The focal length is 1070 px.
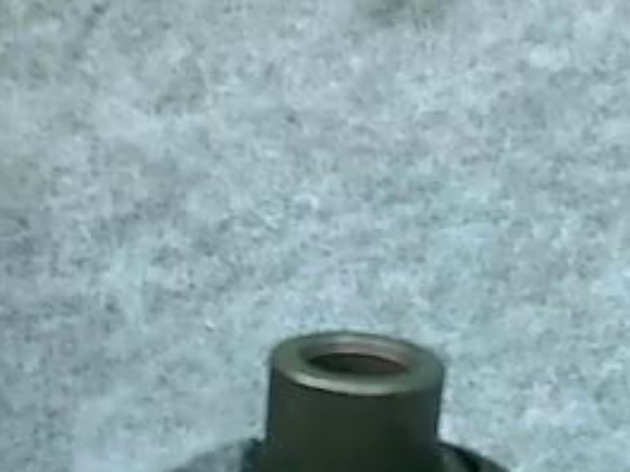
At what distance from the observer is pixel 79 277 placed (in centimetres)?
17.8

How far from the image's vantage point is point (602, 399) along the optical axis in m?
0.156

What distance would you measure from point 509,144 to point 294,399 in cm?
7.7

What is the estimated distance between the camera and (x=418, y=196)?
0.170 m

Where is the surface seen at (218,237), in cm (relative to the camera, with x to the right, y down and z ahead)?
(-1.5, 0.0, 17.5)

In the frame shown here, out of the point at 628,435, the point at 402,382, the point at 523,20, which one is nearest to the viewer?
the point at 402,382

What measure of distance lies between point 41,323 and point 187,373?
0.026 meters

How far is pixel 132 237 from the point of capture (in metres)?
0.178

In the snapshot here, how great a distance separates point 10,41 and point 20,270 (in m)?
0.042

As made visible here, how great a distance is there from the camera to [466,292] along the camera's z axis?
164mm

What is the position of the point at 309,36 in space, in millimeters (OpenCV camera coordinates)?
(-1, -33, 182)

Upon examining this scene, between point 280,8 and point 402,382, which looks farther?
point 280,8

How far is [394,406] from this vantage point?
0.350 feet

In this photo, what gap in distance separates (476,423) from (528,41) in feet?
0.206

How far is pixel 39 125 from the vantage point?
0.187 metres

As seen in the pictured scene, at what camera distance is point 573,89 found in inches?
6.71

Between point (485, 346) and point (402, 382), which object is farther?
point (485, 346)

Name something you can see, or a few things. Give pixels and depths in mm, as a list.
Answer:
- sleeve [351, 411]: 106 mm
